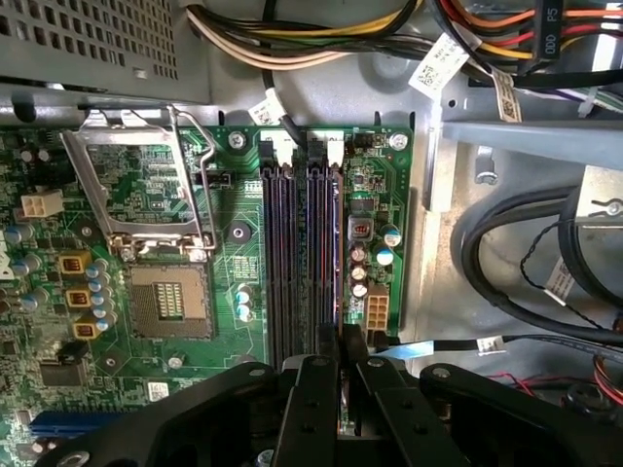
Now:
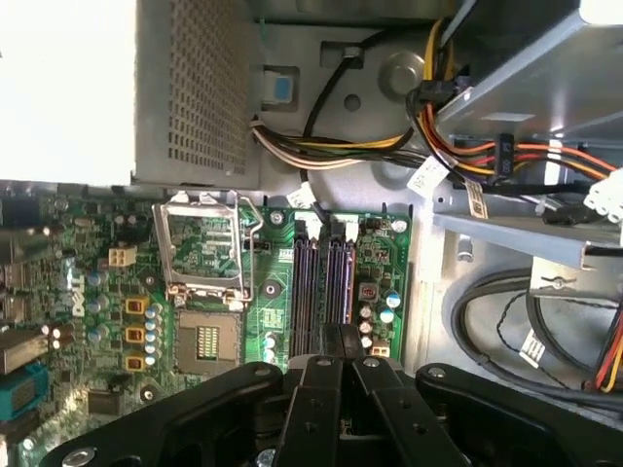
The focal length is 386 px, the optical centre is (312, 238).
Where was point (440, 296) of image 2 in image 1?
[449, 227]
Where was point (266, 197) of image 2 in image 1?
[221, 113]
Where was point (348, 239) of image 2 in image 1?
[332, 163]
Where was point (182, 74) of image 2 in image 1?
out of view
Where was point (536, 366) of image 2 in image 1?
[563, 304]
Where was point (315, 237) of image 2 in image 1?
[288, 163]
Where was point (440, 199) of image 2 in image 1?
[451, 103]
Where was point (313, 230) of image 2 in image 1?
[285, 153]
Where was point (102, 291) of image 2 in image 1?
[30, 248]
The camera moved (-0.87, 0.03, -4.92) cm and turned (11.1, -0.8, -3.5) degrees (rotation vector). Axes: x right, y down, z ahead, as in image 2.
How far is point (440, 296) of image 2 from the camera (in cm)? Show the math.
In image 1: (449, 227)
Lens distortion: small
Without the rotation = (449, 227) rotated by (-11.1, 0.8, 3.5) degrees = (455, 311)
Disparity in x = 455 − 440 = 15 px
Pixels from centre = 455 − 312 = 143 px
Depth = (focal length × move right − pixels from centre × move ahead) / disparity = (386 × (-0.87) − 143 × (-4.92)) / 15 = (-335.82 − (-703.56)) / 15 = 367.74 / 15 = 24.5 cm
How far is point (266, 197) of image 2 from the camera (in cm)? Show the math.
In image 1: (221, 113)
Lens distortion: small
Without the rotation = (221, 113) rotated by (-11.1, 0.8, 3.5) degrees = (236, 187)
Disparity in x = 236 − 266 = -30 px
Pixels from centre = 236 − 312 = -76 px
Depth = (focal length × move right − pixels from centre × move ahead) / disparity = (386 × (-0.87) − (-76) × (-4.92)) / (-30) = (-335.82 − 373.92) / (-30) = -709.74 / (-30) = 23.7 cm
